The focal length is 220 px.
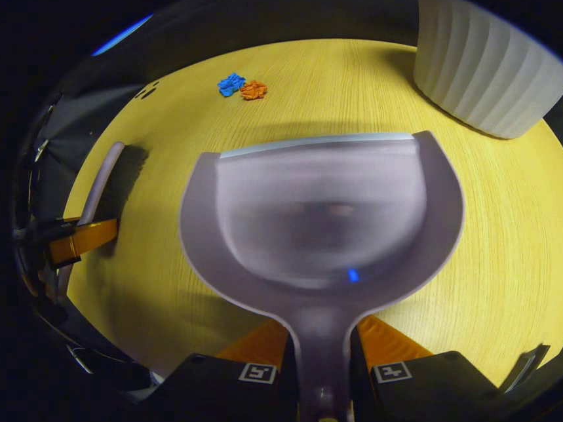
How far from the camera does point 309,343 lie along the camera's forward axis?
9.4 cm

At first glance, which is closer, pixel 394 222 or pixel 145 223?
pixel 394 222

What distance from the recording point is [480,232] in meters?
0.118

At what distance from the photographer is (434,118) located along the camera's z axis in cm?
17.3

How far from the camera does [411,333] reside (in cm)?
11.0

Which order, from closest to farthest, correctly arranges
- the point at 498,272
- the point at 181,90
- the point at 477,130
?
the point at 498,272, the point at 477,130, the point at 181,90

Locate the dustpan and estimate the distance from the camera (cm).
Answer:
(321, 210), 17.0 cm

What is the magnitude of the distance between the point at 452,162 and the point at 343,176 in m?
0.116

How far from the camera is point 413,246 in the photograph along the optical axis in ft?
0.450

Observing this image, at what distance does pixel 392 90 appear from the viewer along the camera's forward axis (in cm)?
20.5

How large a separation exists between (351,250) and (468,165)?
0.519 ft

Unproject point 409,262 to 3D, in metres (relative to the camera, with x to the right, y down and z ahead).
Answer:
(0.094, 0.044, 0.131)

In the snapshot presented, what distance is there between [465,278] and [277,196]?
181mm

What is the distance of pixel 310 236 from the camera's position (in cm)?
16.6

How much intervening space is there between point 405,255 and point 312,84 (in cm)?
27.0

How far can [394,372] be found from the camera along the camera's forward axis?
0.162 feet

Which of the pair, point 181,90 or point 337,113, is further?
point 181,90

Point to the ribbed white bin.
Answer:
[485, 80]

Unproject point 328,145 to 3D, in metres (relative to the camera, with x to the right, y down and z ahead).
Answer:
(0.039, -0.066, 0.173)
